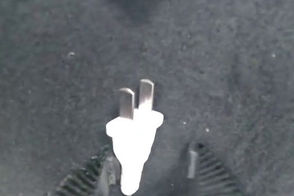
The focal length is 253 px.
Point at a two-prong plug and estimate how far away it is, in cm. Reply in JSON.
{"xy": [132, 134], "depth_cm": 10.6}
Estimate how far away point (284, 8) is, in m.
0.098
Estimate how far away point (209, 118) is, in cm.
11.4
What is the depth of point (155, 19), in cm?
9.8
